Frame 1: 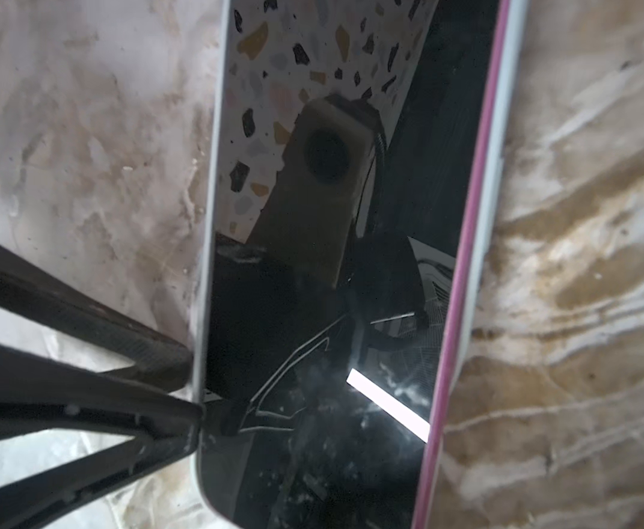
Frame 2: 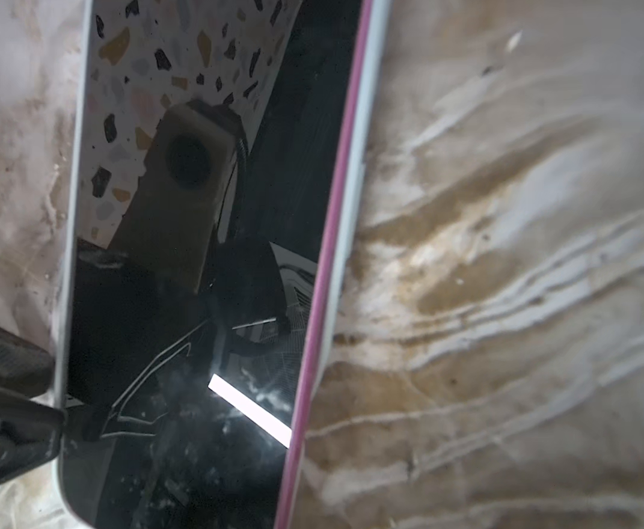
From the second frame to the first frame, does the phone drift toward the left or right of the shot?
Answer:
Right.
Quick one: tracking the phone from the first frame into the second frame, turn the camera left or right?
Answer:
Left.
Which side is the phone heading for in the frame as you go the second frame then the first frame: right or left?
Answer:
Right.
